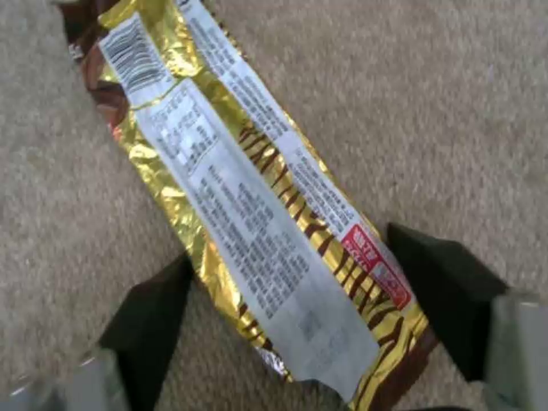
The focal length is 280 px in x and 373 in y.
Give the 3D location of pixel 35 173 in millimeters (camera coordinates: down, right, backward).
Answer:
(-9, -105, -123)

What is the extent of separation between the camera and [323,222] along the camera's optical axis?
112mm

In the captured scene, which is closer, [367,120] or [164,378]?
[164,378]

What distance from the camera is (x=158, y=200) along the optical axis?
0.119 m

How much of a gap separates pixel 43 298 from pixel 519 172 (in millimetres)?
206

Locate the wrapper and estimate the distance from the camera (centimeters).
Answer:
[257, 212], 11.1 centimeters

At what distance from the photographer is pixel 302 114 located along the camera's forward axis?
0.432 ft

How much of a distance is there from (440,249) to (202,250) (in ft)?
0.290

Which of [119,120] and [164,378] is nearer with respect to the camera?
[164,378]

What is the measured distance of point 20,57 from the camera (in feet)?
0.453

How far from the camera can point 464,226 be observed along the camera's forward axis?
0.390 ft

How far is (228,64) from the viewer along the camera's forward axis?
132 mm

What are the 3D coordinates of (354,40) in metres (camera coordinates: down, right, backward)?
(-0.062, 0.041, -0.143)

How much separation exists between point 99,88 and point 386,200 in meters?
0.137

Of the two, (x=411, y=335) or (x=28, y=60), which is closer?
(x=411, y=335)

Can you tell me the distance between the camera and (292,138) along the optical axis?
0.124m

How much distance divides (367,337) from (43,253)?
0.131 metres

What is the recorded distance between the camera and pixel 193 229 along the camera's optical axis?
0.373 feet
